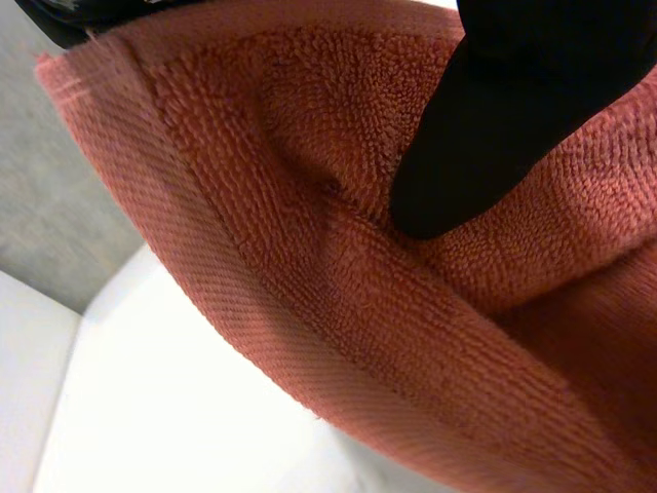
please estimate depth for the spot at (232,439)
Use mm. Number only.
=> 213
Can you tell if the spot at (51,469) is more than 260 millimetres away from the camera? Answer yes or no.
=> Yes.
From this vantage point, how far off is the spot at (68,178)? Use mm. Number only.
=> 570
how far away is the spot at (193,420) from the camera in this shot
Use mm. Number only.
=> 247
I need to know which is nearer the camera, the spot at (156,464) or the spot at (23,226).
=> spot at (156,464)
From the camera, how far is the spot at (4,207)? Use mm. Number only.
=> 553
